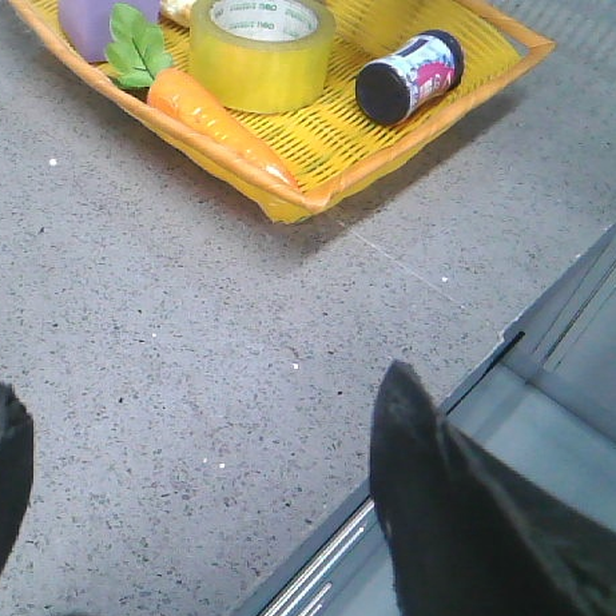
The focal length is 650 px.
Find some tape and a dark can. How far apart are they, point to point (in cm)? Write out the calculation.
Tape: pixel (258, 54), depth: about 46.2 cm
Dark can: pixel (394, 83), depth: about 46.7 cm
Offset across the image: about 9.9 cm
Depth offset = 46.7 - 46.2 = 0.5 cm
Straight-line distance = sqrt(offset across the image^2 + depth offset^2) = sqrt(9.9^2 + 0.5^2) = 9.9 cm
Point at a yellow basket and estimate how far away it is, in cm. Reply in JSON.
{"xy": [336, 150], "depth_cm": 47.5}
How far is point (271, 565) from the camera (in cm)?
28.8
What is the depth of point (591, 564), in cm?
6.6
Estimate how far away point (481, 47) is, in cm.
51.0
